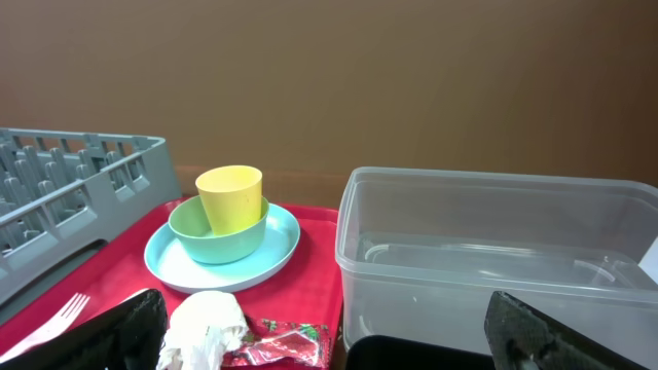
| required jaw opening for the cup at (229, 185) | 7.0 cm |
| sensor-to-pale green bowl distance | 36.1 cm |
